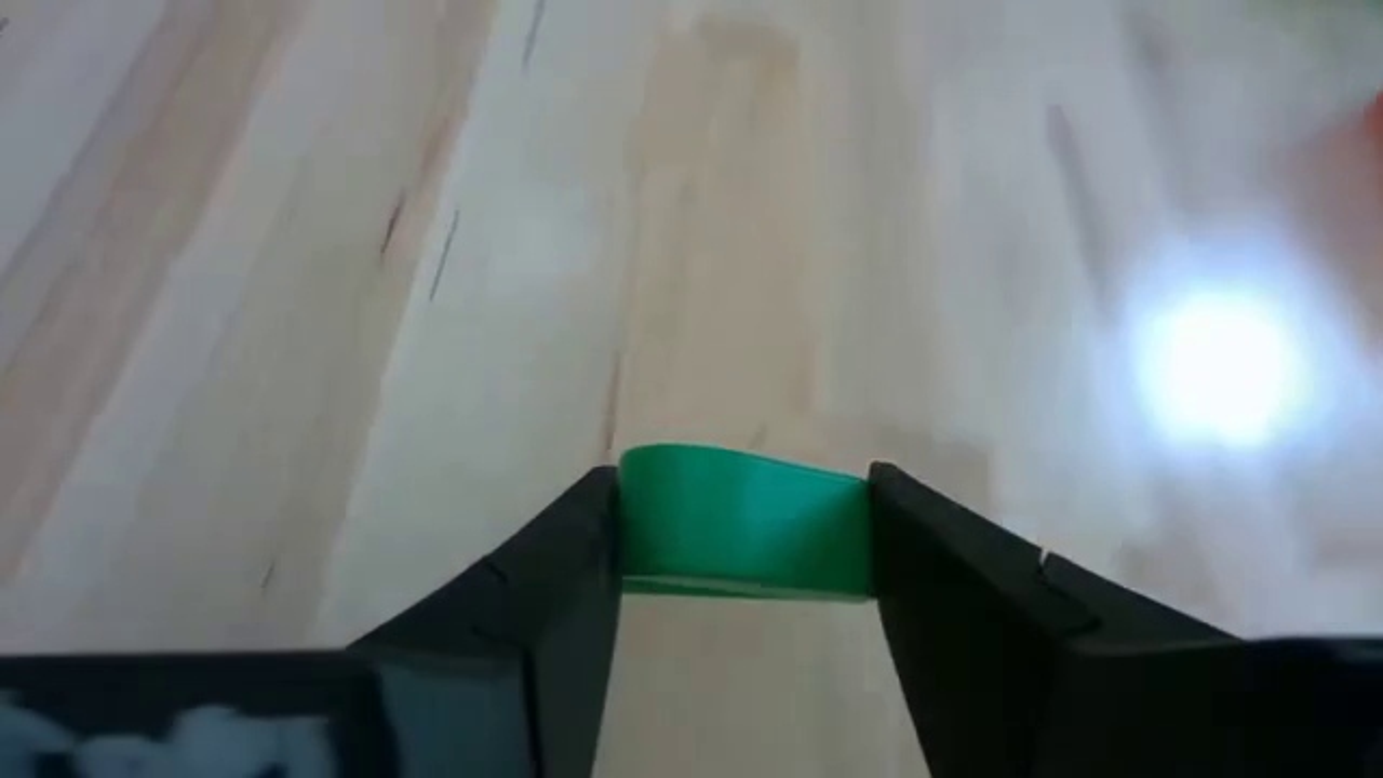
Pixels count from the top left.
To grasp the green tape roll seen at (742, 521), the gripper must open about 1.8 cm.
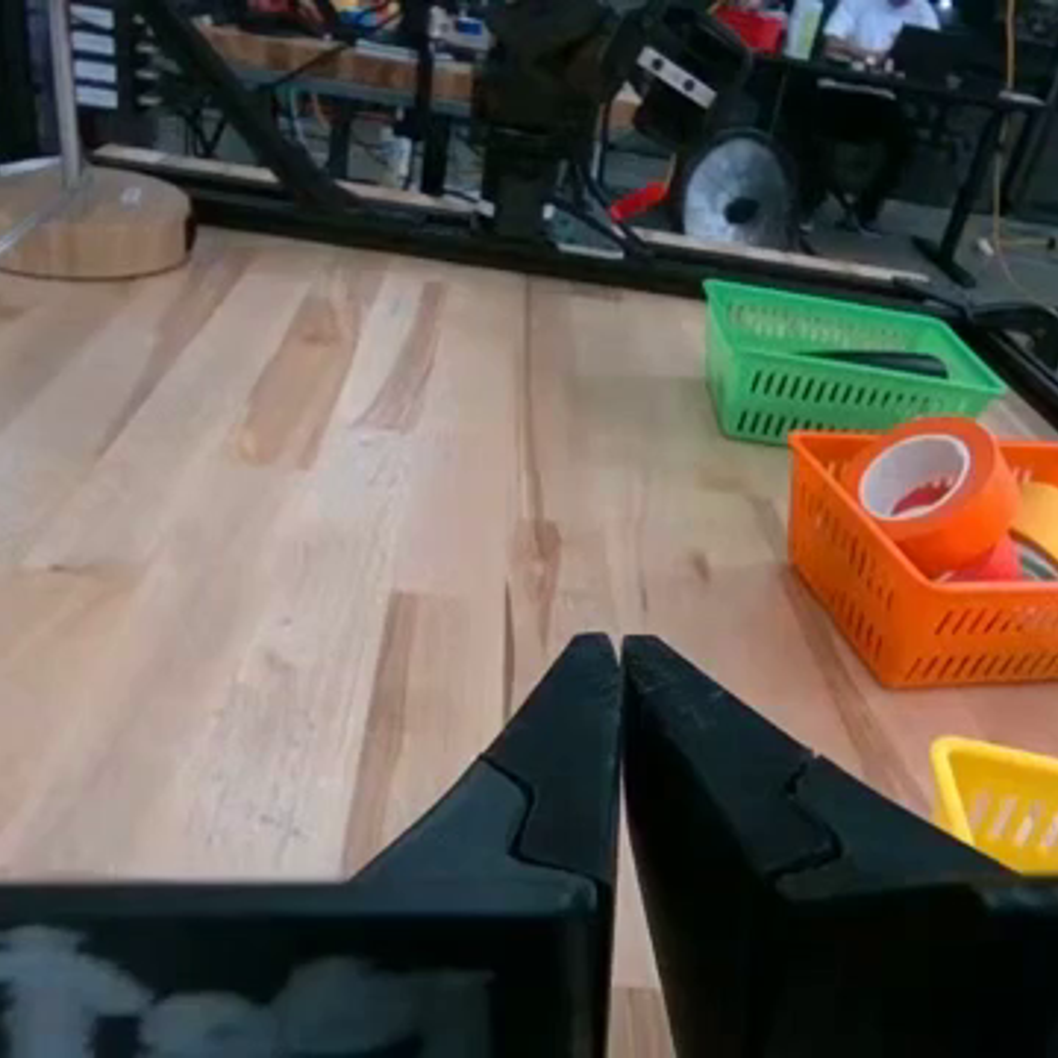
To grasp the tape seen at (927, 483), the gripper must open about 5.1 cm.
